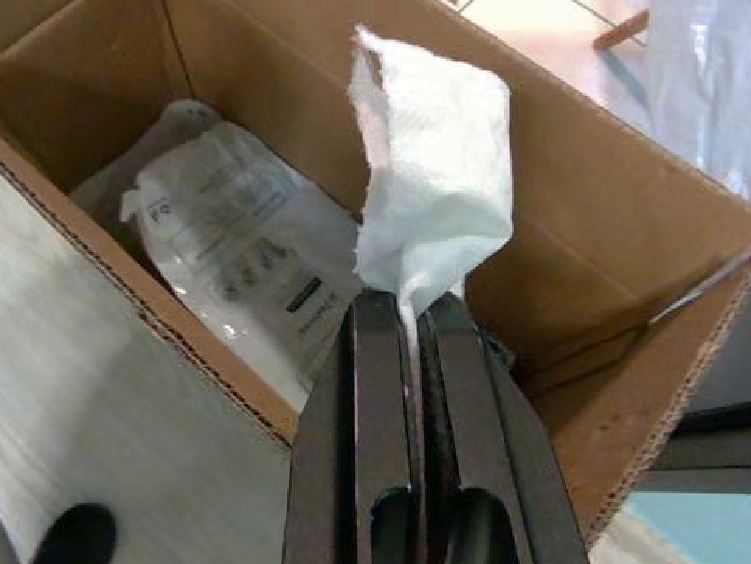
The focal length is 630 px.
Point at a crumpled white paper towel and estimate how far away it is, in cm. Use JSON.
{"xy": [430, 179], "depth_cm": 8.7}
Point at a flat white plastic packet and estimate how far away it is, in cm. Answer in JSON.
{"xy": [235, 250], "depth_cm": 49.1}
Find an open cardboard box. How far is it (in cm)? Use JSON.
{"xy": [241, 50], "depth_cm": 45.8}
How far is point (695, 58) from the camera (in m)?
0.54
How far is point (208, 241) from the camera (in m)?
0.48
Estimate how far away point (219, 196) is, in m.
0.51
